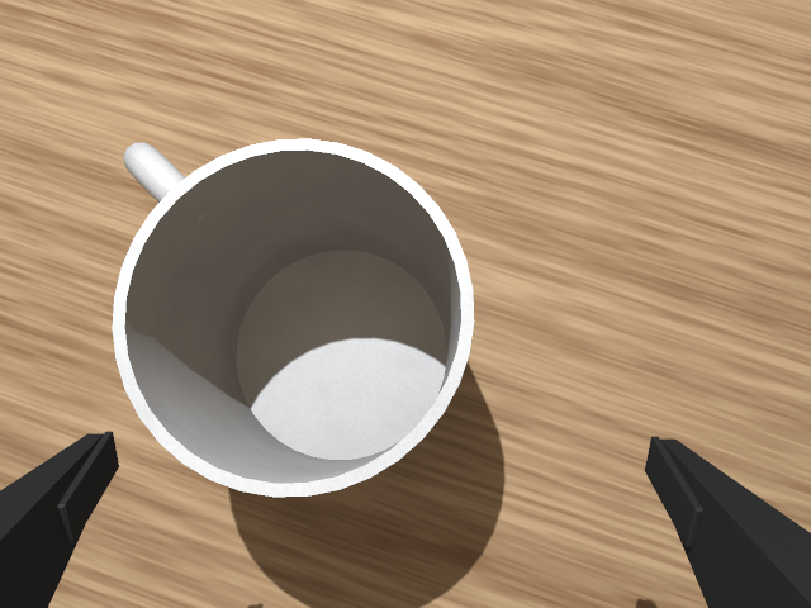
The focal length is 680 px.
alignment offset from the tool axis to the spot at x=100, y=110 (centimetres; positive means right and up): (-11.7, 4.3)
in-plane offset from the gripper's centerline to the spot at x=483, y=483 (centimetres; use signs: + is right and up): (3.4, -7.7)
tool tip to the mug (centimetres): 12.8
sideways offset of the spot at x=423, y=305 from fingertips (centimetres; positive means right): 1.3
